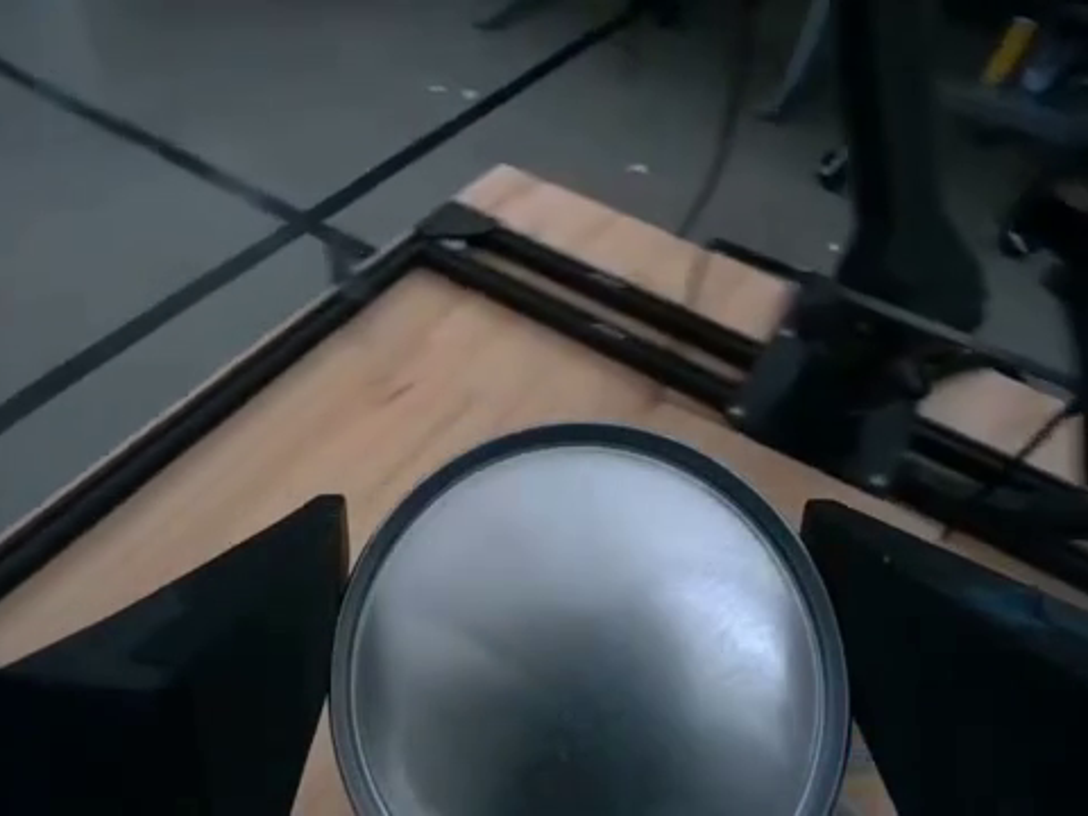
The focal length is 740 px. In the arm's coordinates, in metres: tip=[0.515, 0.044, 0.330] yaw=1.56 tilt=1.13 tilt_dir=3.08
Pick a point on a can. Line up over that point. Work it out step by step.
Can: at (585, 624)
Spot straight below the gripper: (594, 543)
Offset right in the picture ≈ -0.002 m
Offset up in the picture ≈ -0.013 m
Picture right, in the arm's axes = (cos(yaw), sin(yaw)) = (cos(1.56), sin(1.56)) = (0.011, 1.000)
Picture up, in the arm's axes = (-sin(yaw), cos(yaw)) = (-1.000, 0.011)
Move = offset right × picture right + offset up × picture up = -0.002 × (0.011, 1.000) + (-0.013) × (-1.000, 0.011) = (0.013, -0.002) m
Goal = tip + move = (0.515, 0.044) + (0.013, -0.002) = (0.528, 0.042) m
Length of the move = √(0.013² + (-0.002)²) = 0.013 m
Lined up to begin with (within 0.02 m)? 0.013 < 0.02, so yes
